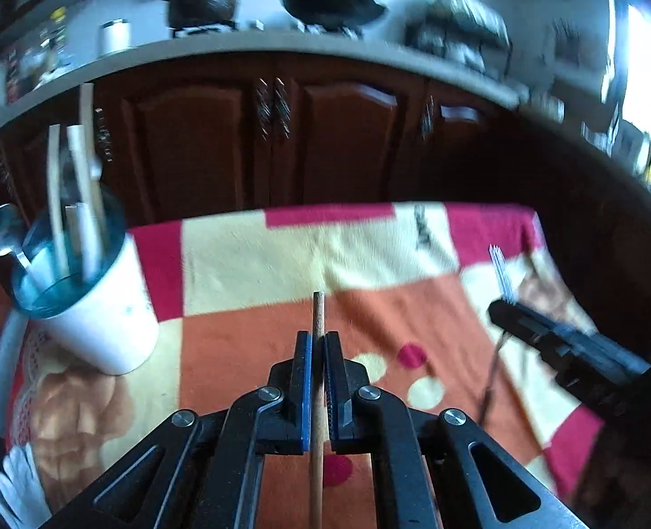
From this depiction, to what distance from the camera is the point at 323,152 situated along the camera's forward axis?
0.684m

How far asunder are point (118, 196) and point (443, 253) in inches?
30.08

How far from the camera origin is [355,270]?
1.043 ft

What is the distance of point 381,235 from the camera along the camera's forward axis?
0.335 meters

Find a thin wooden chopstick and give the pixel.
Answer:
(318, 323)

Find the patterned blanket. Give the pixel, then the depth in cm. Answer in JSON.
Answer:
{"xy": [252, 260], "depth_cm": 29.3}

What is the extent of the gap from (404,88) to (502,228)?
1.500ft

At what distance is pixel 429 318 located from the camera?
0.297 metres

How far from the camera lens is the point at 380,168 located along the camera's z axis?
2.507 ft

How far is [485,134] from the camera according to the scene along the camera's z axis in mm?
751

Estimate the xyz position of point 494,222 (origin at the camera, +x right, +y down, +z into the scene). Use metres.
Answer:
(0.284, -0.073, 0.398)

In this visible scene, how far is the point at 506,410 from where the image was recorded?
0.701 ft

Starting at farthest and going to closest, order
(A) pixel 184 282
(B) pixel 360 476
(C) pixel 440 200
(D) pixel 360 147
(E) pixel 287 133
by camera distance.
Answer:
1. (C) pixel 440 200
2. (D) pixel 360 147
3. (E) pixel 287 133
4. (A) pixel 184 282
5. (B) pixel 360 476

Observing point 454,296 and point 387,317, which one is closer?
point 387,317

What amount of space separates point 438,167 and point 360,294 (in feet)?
2.288

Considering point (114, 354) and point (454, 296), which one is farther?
point (454, 296)

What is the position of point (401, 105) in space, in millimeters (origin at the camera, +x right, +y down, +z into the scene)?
(205, -428, 634)

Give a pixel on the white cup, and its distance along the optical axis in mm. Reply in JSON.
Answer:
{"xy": [95, 314], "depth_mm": 139}

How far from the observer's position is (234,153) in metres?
0.617

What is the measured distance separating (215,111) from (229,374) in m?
0.569
